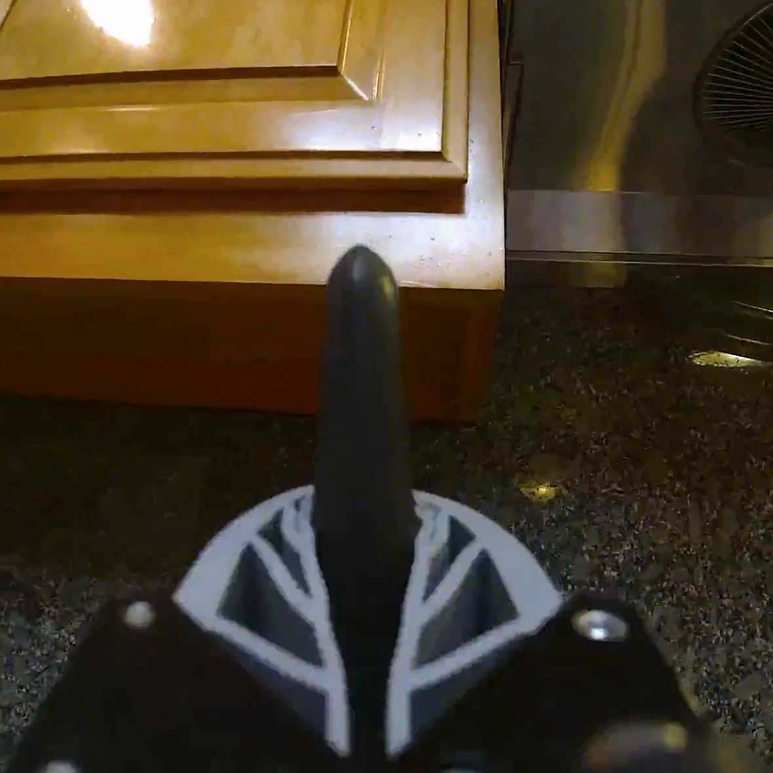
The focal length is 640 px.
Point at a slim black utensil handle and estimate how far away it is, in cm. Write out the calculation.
Position in the image: (362, 481)
Opposite edges: (313, 508), (411, 500)
Size in pixels = √((411 − 313)² + (508 − 500)²) = 98 px
True size ≈ 1.6 cm
Depth = focal length × true size / size in pixels = 640 × 1.6 / 98 = 10.4 cm
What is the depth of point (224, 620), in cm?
8.1
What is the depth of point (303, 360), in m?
0.471
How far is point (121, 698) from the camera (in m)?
0.065
